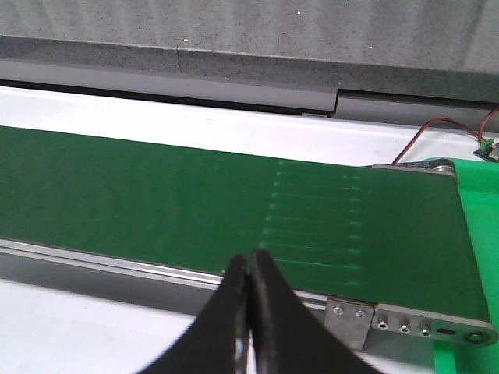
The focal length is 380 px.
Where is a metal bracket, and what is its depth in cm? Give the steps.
Pixel: (348, 317)
Edges: (325, 317), (369, 328)
Size in the image = sqrt((369 - 325)^2 + (328 - 317)^2) = 45 px
Physical size: about 3.3 cm
Depth = focal length * physical size / size in the image = 380 * 3.3 / 45 = 27.9 cm
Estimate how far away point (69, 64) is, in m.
0.593
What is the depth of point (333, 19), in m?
0.599
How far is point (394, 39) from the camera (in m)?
0.540
